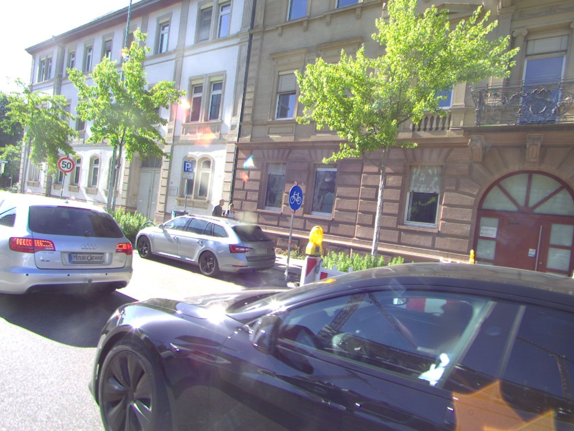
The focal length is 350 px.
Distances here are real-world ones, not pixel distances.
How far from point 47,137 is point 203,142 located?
844 centimetres

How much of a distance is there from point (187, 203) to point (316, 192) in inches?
291

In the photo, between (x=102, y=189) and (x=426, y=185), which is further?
(x=102, y=189)

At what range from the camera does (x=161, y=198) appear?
61.3ft

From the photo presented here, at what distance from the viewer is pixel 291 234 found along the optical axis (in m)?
13.9

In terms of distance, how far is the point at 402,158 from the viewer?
11578 mm

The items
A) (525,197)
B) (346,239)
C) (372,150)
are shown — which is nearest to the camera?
(372,150)

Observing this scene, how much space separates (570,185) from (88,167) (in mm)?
24994

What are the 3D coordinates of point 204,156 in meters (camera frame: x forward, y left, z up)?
(17.19, 3.99, 2.73)

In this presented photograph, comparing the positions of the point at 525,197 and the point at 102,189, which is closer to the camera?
the point at 525,197

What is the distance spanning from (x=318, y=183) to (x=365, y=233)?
280cm

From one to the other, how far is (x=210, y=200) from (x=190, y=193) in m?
1.69

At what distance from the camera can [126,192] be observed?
20.6 meters

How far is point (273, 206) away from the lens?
1473cm

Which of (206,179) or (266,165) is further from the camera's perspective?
(206,179)

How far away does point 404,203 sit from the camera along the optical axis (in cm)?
1149

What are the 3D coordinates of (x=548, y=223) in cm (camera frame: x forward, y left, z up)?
(990, -733, -23)

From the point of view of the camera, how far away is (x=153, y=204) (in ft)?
65.5

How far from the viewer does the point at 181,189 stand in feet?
59.1

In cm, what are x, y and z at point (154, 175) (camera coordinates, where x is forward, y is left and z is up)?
(2011, 751, 218)

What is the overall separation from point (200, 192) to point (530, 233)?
44.5 feet

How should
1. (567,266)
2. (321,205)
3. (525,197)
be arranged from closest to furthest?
1. (567,266)
2. (525,197)
3. (321,205)

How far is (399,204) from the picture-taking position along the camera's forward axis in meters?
11.5
